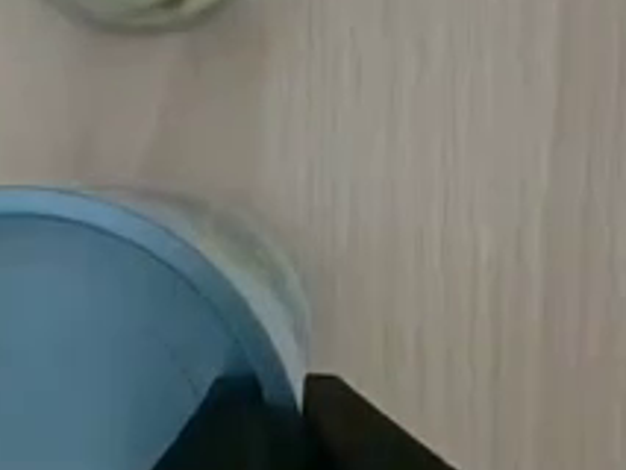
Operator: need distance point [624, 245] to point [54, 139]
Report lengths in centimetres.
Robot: approx. 11.7 centimeters
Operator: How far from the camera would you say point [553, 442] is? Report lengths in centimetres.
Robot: approx. 19.5 centimeters
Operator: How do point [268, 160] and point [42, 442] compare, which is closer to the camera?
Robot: point [42, 442]
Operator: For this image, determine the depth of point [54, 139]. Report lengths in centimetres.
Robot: approx. 19.2 centimeters
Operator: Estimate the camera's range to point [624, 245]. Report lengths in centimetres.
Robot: approx. 20.0 centimeters
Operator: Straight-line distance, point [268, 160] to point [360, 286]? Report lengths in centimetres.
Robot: approx. 3.2 centimeters
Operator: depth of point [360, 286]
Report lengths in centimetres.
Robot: approx. 19.5 centimeters
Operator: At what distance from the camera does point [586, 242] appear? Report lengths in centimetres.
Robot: approx. 19.9 centimeters
